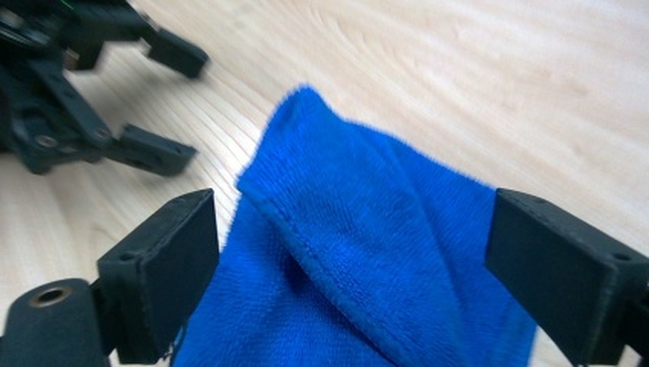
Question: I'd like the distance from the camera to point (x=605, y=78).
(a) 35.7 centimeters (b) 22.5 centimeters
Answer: b

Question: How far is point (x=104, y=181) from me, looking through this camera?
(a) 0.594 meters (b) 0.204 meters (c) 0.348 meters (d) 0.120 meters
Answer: b

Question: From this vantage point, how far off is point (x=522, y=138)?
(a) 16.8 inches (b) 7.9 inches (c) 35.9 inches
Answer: b

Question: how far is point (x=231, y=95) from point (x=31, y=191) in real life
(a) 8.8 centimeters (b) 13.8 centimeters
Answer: b

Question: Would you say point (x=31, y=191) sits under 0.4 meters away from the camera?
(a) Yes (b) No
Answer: a

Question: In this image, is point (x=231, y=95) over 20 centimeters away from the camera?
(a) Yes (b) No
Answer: a

